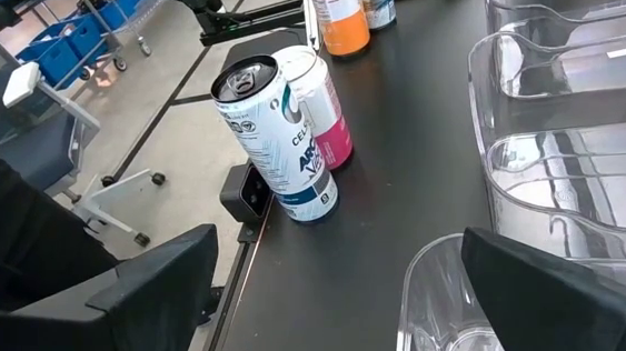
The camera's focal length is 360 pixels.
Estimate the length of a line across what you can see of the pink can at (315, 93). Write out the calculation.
Physical size ≈ 12.4 cm
Endpoints: (293, 47), (347, 158)
Apparent size = sqrt((347 - 293)^2 + (158 - 47)^2) = 123 px
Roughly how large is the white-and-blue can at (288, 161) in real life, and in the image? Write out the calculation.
Physical size ≈ 15.7 cm
Endpoints: (234, 63), (319, 217)
Apparent size = sqrt((319 - 234)^2 + (217 - 63)^2) = 176 px
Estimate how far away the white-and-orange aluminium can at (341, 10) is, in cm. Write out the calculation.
Physical size ≈ 6.2 cm
Endpoints: (317, 17), (362, 4)
Apparent size = sqrt((362 - 317)^2 + (17 - 4)^2) = 47 px
Depth = focal length * physical size / apparent size = 360 * 6.2 / 47 = 47.5 cm
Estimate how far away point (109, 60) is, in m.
3.36
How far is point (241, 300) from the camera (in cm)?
32.6
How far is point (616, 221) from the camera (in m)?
0.26
